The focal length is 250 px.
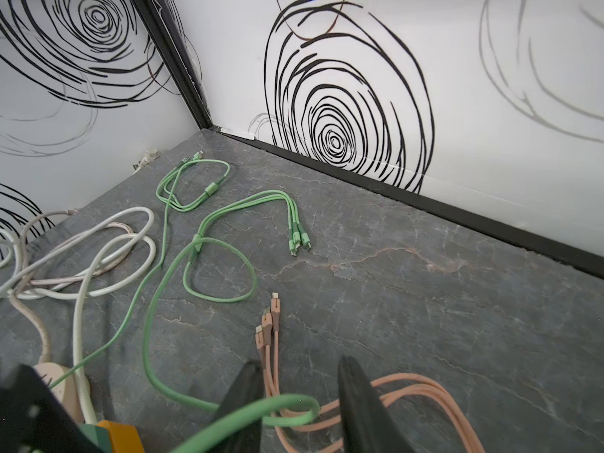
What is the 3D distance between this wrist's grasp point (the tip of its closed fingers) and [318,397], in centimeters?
13.3

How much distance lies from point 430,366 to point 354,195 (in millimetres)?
201

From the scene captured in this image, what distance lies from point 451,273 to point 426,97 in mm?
174

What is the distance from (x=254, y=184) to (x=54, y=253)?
1.092 feet

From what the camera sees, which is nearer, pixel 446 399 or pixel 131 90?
pixel 446 399

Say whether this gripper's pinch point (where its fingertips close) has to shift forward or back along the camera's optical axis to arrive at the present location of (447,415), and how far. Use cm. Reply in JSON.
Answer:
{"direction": "forward", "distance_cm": 8.2}

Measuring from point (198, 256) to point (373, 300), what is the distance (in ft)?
0.759

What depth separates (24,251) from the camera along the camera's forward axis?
435 mm

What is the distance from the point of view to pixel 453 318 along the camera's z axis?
0.215 meters

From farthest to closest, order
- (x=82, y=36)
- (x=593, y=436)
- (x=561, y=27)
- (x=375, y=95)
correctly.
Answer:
(x=82, y=36)
(x=375, y=95)
(x=561, y=27)
(x=593, y=436)

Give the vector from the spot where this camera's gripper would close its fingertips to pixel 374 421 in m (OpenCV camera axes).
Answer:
(0.020, -0.005, -0.032)

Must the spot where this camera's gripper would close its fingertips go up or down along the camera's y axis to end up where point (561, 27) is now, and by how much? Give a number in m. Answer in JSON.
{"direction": "up", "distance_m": 0.182}

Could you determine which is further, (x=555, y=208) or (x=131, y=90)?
(x=131, y=90)

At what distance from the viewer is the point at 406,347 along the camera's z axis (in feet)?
0.686

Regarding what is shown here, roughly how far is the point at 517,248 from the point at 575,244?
61 mm

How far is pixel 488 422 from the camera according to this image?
170 mm

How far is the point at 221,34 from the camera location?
462 mm

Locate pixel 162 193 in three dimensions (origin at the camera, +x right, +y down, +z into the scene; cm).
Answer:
(-26.2, -5.9, 47.2)

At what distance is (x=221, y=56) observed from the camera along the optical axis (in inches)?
19.79

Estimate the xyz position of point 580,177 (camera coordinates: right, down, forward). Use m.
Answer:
(0.238, -0.039, 0.219)

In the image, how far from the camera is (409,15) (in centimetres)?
24.0

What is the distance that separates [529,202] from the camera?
25.7 centimetres

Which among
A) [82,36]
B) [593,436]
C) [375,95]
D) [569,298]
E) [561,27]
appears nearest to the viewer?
[593,436]

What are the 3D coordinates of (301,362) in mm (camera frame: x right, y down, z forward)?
(-1, 111, 221)

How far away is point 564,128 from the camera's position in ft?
0.686

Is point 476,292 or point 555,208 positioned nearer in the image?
point 476,292

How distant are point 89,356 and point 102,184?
1.454 feet
